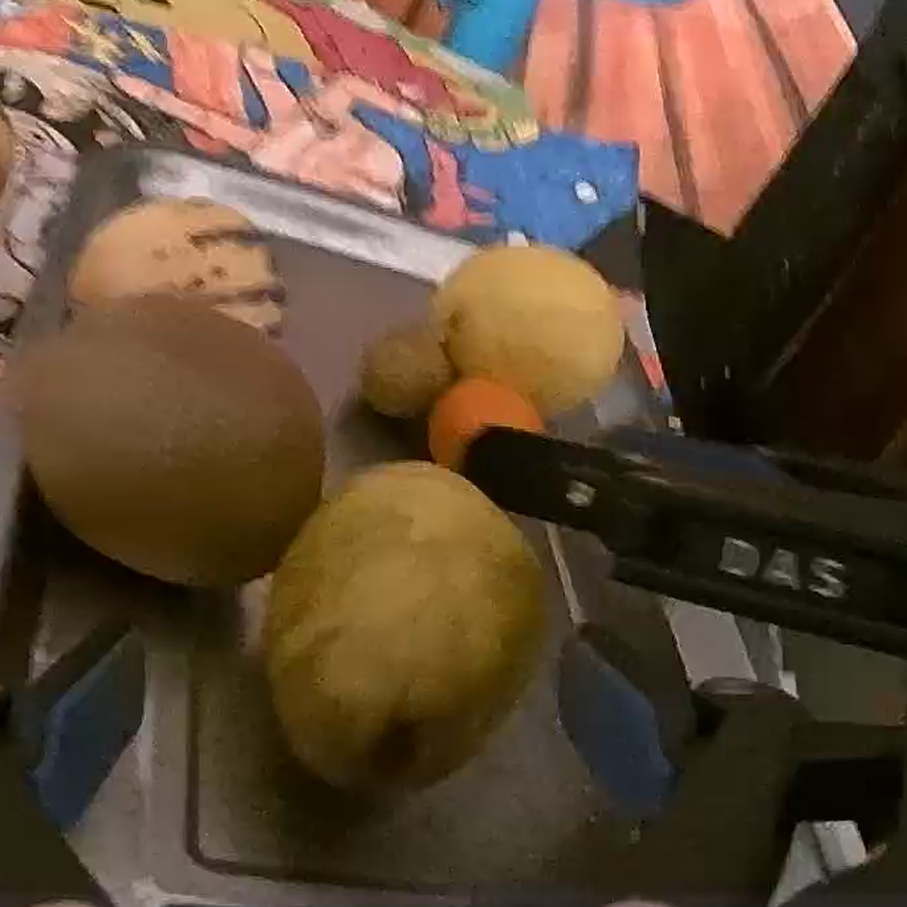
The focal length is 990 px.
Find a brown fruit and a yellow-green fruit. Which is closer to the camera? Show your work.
Brown fruit: pixel (170, 431), depth ≈ 18.4 cm
Yellow-green fruit: pixel (531, 317), depth ≈ 27.9 cm
Comparison: 18.4 < 27.9
Closer: brown fruit
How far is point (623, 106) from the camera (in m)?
0.859
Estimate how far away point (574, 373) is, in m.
0.285
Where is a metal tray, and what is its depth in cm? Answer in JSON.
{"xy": [207, 814], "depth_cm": 16.6}
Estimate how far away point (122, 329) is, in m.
0.186
